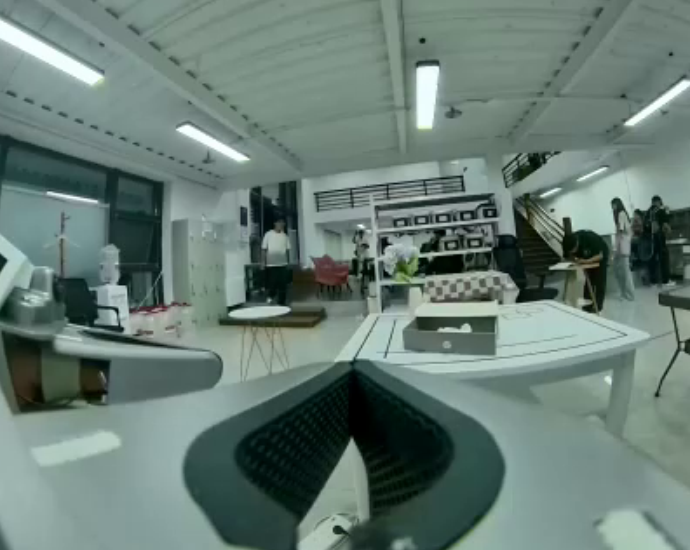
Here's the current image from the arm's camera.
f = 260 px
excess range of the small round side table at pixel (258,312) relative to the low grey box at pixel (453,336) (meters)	1.4
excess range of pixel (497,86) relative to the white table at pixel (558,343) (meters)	1.6
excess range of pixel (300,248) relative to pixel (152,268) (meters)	1.4
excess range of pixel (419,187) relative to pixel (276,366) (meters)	2.3
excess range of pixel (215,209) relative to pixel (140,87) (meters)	2.9
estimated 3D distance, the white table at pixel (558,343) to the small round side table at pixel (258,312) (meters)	1.9
